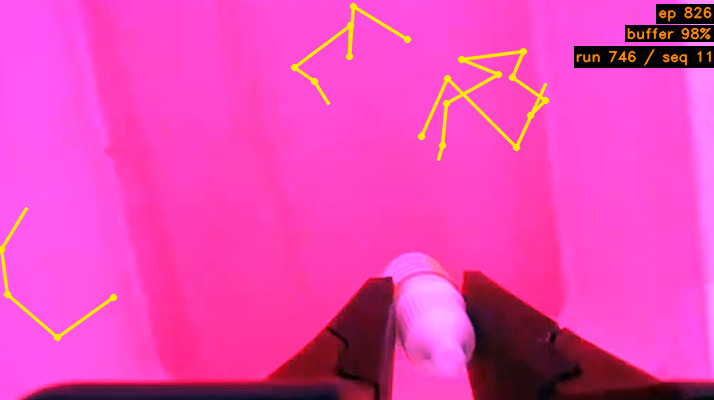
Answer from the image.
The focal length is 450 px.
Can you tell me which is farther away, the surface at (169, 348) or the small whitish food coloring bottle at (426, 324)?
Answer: The surface at (169, 348).
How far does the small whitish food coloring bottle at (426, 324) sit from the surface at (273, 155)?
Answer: 11.1 centimetres.
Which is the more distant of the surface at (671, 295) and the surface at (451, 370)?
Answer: The surface at (671, 295).
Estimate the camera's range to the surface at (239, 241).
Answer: 17.8 centimetres.
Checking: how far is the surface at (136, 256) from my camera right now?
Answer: 18.1 centimetres.
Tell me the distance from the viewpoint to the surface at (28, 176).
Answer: 18.0 centimetres.
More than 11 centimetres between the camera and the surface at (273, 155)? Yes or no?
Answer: Yes.
